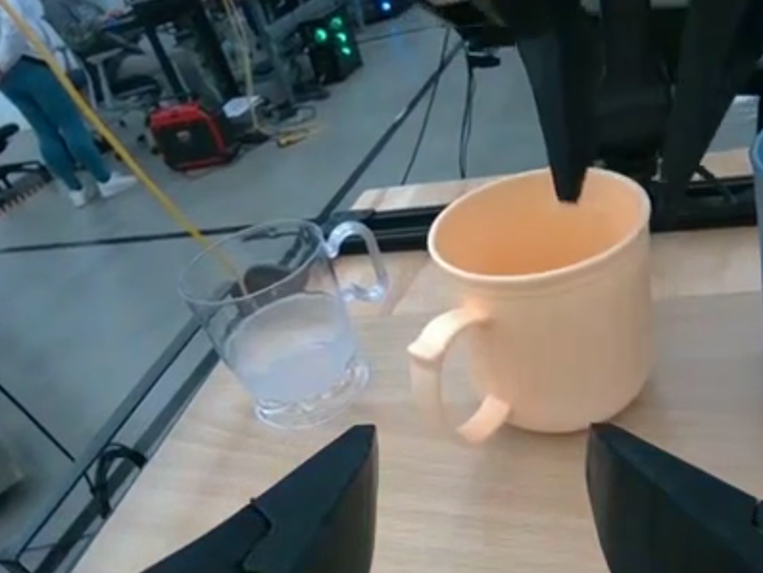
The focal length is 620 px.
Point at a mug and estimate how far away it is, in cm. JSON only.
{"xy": [548, 295], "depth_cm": 21.4}
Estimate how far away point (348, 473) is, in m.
0.08
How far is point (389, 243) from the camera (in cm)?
74.3
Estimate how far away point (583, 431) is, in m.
0.27
